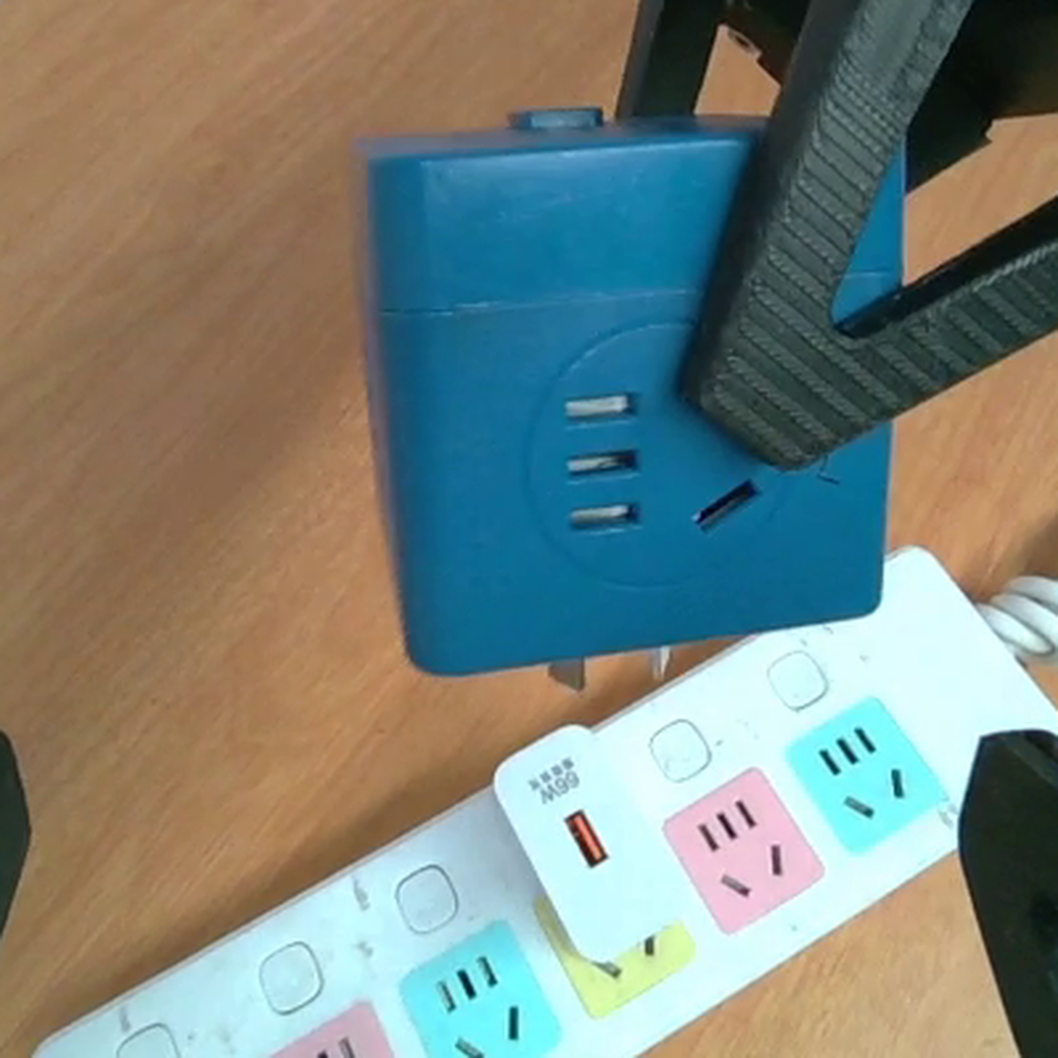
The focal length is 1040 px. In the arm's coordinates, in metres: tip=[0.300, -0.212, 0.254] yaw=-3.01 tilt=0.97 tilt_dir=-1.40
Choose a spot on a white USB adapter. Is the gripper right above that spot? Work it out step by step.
White USB adapter: pixel (604, 860)
Where the gripper would land: (536, 927)
Offset right in the image ≈ 0.017 m
Offset up in the image ≈ 0.012 m
Image right, in the arm's axes = (cos(yaw), sin(yaw)) = (cos(-3.01), sin(-3.01)) = (-0.991, -0.131)
Image up, in the arm's axes = (-sin(yaw), cos(yaw)) = (0.131, -0.991)
Move = offset right × image right + offset up × image up = 0.017 × (-0.991, -0.131) + 0.012 × (0.131, -0.991) = (-0.015, -0.014) m
Target = tip + move = (0.300, -0.212) + (-0.015, -0.014) = (0.285, -0.226) m
Length of the move = √((-0.015)² + (-0.014)²) = 0.021 m
Lined up (within 0.02 m)? 0.021 ≥ 0.02, so no
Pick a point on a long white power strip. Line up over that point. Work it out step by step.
Long white power strip: pixel (797, 768)
Where the gripper would land: (536, 927)
Offset right in the image ≈ 0.075 m
Offset up in the image ≈ 0.042 m
Image right, in the arm's axes = (cos(yaw), sin(yaw)) = (cos(-3.01), sin(-3.01)) = (-0.991, -0.131)
Image up, in the arm's axes = (-sin(yaw), cos(yaw)) = (0.131, -0.991)
Move = offset right × image right + offset up × image up = 0.075 × (-0.991, -0.131) + 0.042 × (0.131, -0.991) = (-0.069, -0.051) m
Target = tip + move = (0.300, -0.212) + (-0.069, -0.051) = (0.231, -0.263) m
Length of the move = √((-0.069)² + (-0.051)²) = 0.086 m
Lined up before moving (within 0.02 m)? 0.086 ≥ 0.02, so no
